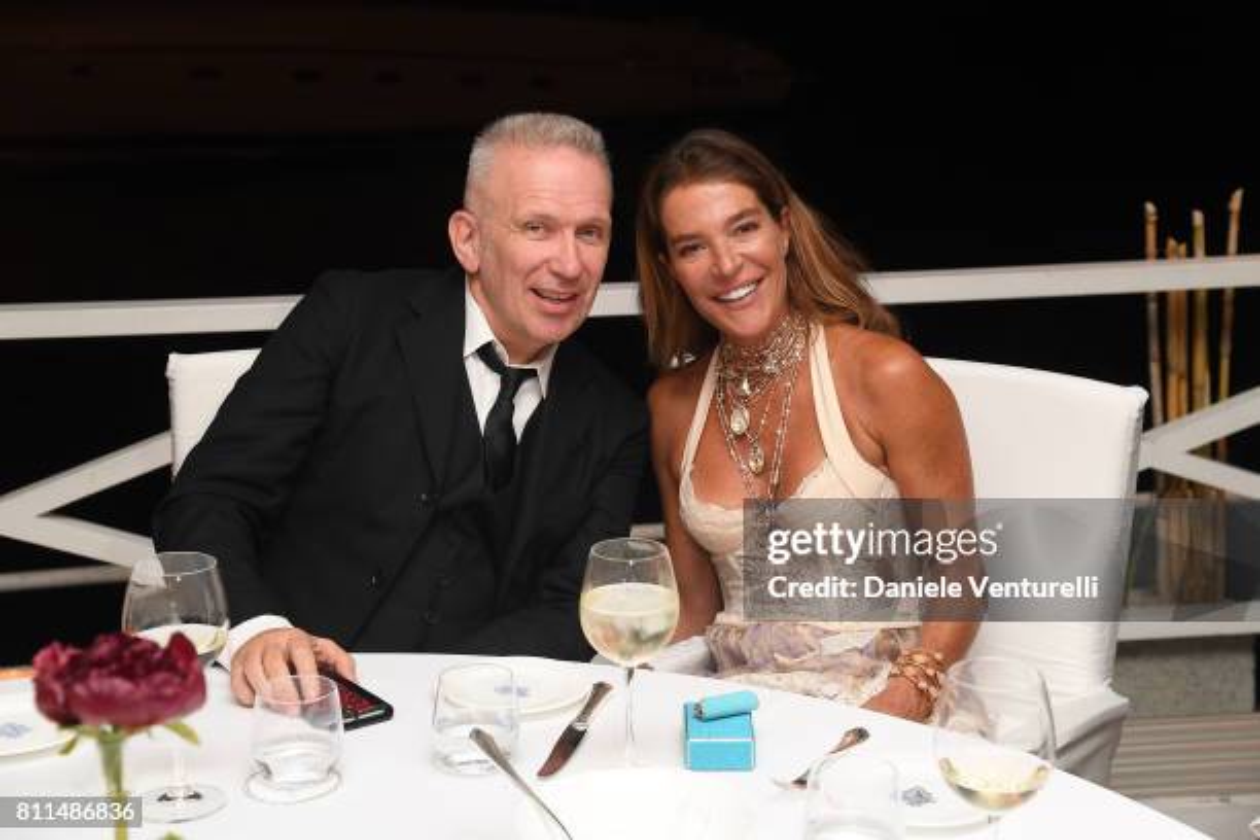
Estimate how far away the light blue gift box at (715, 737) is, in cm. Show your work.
Opposite edges: (682, 737), (755, 737)
True span ~ 6.8 cm
Span in the image = 755 - 682 = 73 px
Focal length ~ 1550 px
Distance from the camera = focal length * true span / span in the image = 1550 * 6.8 / 73 = 144.4 cm
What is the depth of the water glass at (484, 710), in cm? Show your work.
Opposite edges: (474, 662), (474, 774)
True span ~ 10.4 cm
Span in the image = 774 - 662 = 112 px
Distance from the camera = focal length * true span / span in the image = 1550 * 10.4 / 112 = 143.9 cm
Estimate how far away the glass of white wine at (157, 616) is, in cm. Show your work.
Opposite edges: (174, 551), (174, 823)
True span ~ 25.9 cm
Span in the image = 823 - 551 = 272 px
Distance from the camera = focal length * true span / span in the image = 1550 * 25.9 / 272 = 147.6 cm
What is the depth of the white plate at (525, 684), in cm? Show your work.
Opposite edges: (439, 684), (592, 684)
True span ~ 16.1 cm
Span in the image = 592 - 439 = 153 px
Distance from the camera = focal length * true span / span in the image = 1550 * 16.1 / 153 = 163.1 cm
